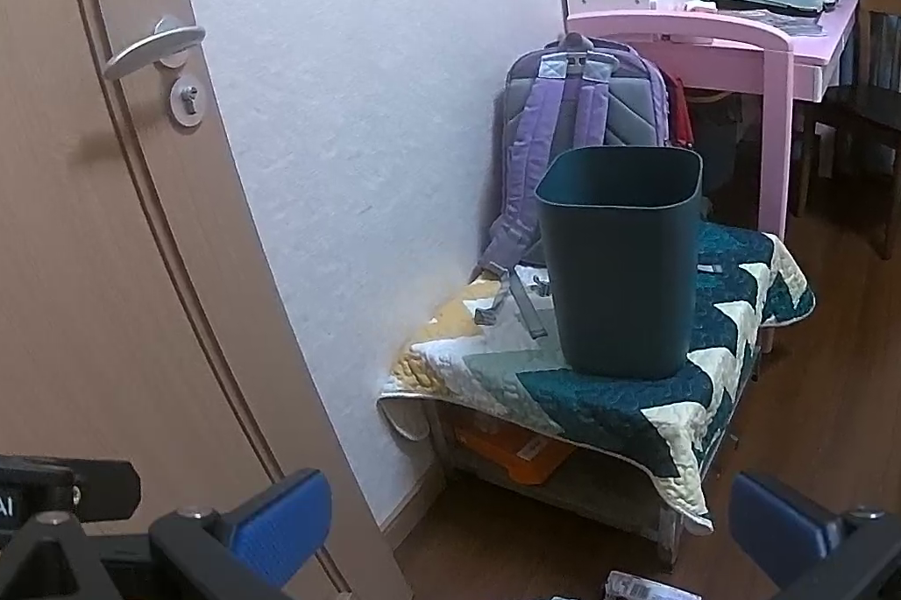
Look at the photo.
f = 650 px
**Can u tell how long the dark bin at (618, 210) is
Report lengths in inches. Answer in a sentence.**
The length of the dark bin at (618, 210) is about 13.7 inches.

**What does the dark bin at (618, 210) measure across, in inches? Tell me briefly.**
In reality, the dark bin at (618, 210) is 7.8 inches wide.

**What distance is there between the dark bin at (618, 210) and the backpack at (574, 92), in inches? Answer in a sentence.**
A string stretched from the dark bin at (618, 210) to the backpack at (574, 92) would measure 15.6 inches.

